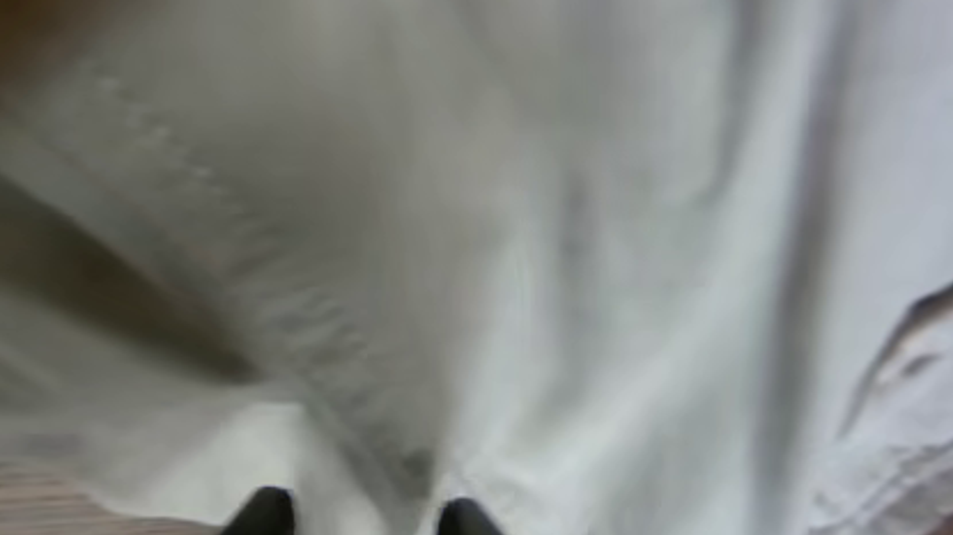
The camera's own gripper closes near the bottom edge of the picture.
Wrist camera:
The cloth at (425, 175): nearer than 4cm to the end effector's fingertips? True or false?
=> False
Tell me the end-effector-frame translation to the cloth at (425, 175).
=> 1.1cm right, 2.8cm up, 5.4cm forward
